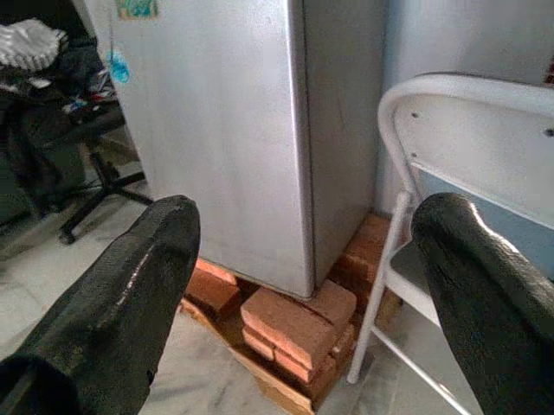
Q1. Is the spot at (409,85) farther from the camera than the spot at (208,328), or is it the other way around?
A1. the spot at (208,328)

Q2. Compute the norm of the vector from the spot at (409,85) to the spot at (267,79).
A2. 19.7 centimeters

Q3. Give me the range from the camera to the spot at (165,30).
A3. 53.9 centimeters

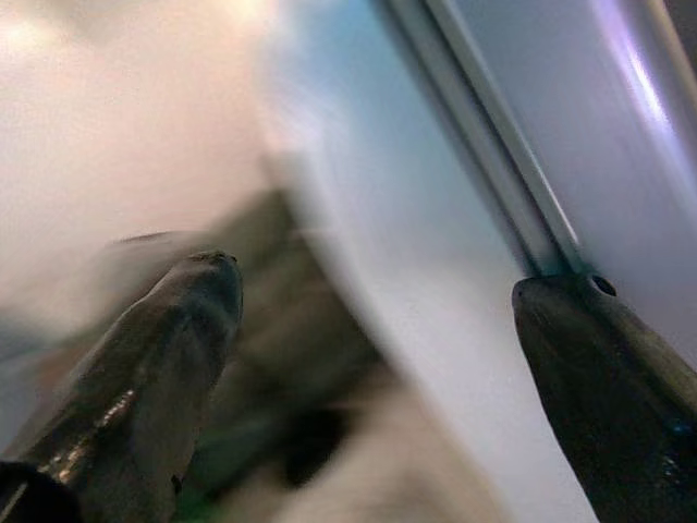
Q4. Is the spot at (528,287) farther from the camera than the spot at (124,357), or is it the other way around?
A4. the spot at (528,287)

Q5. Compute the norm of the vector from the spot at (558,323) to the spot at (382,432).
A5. 76.5 centimeters

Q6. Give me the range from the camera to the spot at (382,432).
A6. 77.7 centimeters

